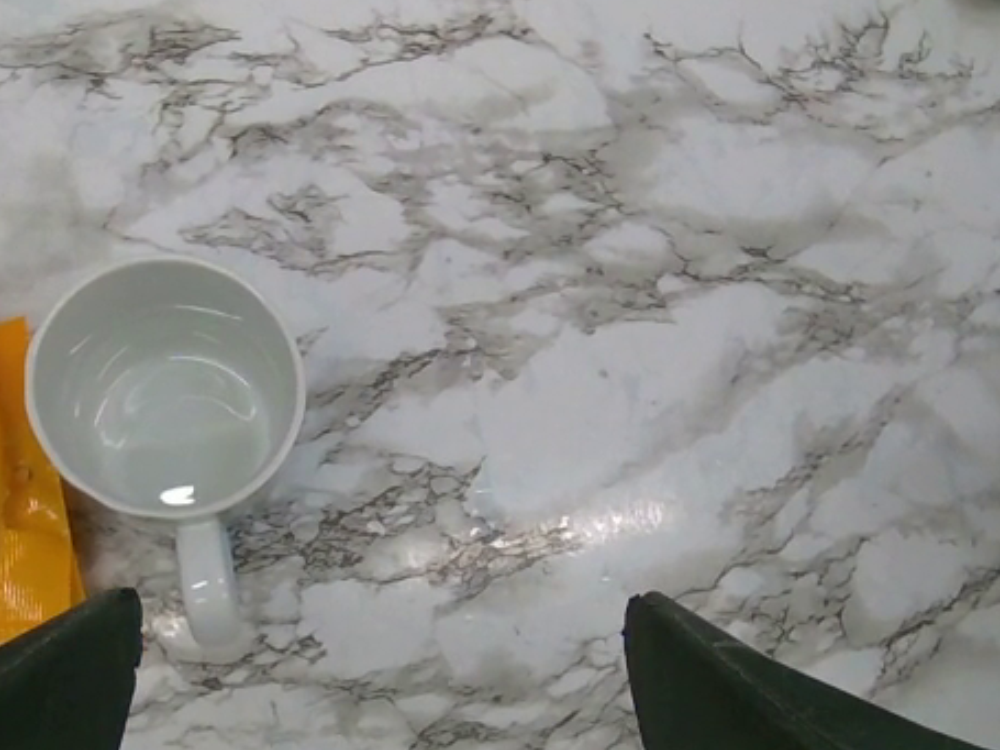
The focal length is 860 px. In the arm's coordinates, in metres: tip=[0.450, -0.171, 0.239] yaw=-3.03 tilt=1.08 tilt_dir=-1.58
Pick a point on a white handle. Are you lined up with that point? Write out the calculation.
White handle: at (218, 630)
Going straight down, the gripper lands at: (290, 645)
Gap right in the picture ≈ -0.029 m
Gap up in the picture ≈ 0.003 m
Picture right, in the arm's axes = (cos(yaw), sin(yaw)) = (cos(-3.03), sin(-3.03)) = (-0.994, -0.111)
Picture up, in the arm's axes = (-sin(yaw), cos(yaw)) = (0.111, -0.994)
Move = gap right · picture right + gap up · picture up = -0.029 · (-0.994, -0.111) + 0.003 · (0.111, -0.994) = (0.029, 0.000) m
Target = tip + move = (0.450, -0.171) + (0.029, 0.000) = (0.479, -0.171) m
Length of the move = √(0.029² + 0.000²) = 0.029 m
Lined up (within 0.02 m)? 0.029 ≥ 0.02, so no
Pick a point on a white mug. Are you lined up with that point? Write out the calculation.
White mug: at (163, 372)
Going straight down, the gripper lands at: (290, 645)
Gap right in the picture ≈ -0.057 m
Gap up in the picture ≈ 0.113 m
Picture right, in the arm's axes = (cos(yaw), sin(yaw)) = (cos(-3.03), sin(-3.03)) = (-0.994, -0.111)
Picture up, in the arm's axes = (-sin(yaw), cos(yaw)) = (0.111, -0.994)
Move = gap right · picture right + gap up · picture up = -0.057 · (-0.994, -0.111) + 0.113 · (0.111, -0.994) = (0.069, -0.106) m
Target = tip + move = (0.450, -0.171) + (0.069, -0.106) = (0.519, -0.277) m
Length of the move = √(0.069² + (-0.106)²) = 0.126 m
Lined up (within 0.02 m)? 0.126 ≥ 0.02, so no
